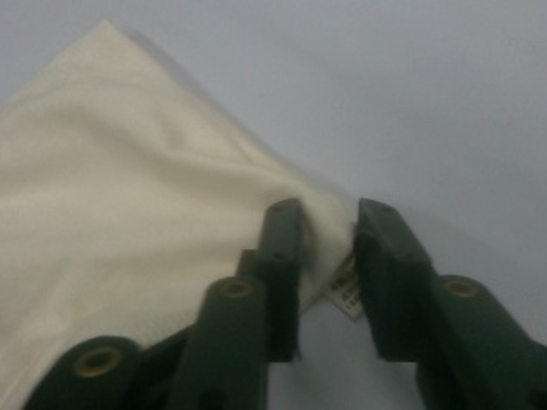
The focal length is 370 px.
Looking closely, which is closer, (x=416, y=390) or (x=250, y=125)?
(x=416, y=390)

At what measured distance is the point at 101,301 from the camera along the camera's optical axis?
97 mm

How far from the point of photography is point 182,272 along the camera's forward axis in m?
0.096

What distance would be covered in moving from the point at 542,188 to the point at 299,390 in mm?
98

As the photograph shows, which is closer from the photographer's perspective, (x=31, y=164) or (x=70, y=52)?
(x=31, y=164)

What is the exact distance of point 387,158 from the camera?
12.6 cm

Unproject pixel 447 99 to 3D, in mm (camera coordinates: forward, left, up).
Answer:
(130, -63, 38)

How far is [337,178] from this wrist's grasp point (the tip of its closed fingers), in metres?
0.023

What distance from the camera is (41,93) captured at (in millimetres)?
127

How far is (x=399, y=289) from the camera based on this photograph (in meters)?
0.069

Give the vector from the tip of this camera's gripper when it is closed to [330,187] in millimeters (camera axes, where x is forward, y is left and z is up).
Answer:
(15, -4, 13)

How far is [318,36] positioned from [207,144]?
75 millimetres

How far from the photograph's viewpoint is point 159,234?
0.099 meters

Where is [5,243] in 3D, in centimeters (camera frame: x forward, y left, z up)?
(10.5, 7.2, -1.0)

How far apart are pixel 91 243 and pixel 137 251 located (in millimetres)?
14

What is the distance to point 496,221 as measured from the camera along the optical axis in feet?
0.370

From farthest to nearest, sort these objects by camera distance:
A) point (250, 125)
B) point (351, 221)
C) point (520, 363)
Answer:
point (250, 125), point (351, 221), point (520, 363)

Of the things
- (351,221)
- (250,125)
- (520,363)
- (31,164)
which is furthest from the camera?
(250,125)

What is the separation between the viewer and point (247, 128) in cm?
14.0

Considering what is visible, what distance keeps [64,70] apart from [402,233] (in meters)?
0.128

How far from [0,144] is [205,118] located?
2.42 inches

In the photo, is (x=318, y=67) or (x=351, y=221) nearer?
(x=351, y=221)

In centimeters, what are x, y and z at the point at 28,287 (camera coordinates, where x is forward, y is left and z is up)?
(9.9, 6.3, -2.1)

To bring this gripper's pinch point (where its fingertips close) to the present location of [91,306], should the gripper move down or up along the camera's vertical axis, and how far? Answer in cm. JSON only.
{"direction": "down", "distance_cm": 1.9}

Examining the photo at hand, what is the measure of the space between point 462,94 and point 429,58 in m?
0.019

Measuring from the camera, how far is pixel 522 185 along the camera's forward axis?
0.377ft

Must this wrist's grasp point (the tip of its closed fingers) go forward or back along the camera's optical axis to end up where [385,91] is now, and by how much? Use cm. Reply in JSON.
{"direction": "forward", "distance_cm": 2.4}
